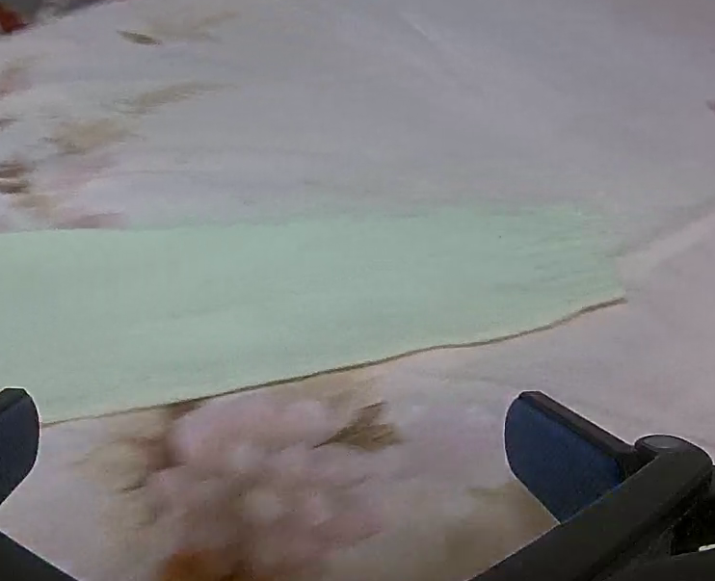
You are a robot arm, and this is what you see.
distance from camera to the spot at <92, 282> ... 34.1 centimeters
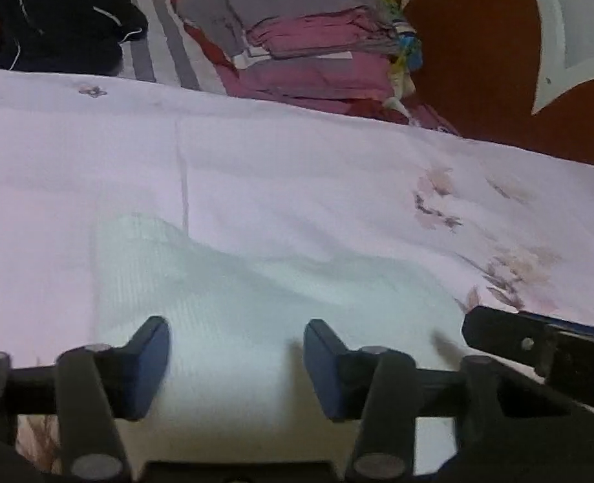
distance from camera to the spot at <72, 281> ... 21.2 centimeters
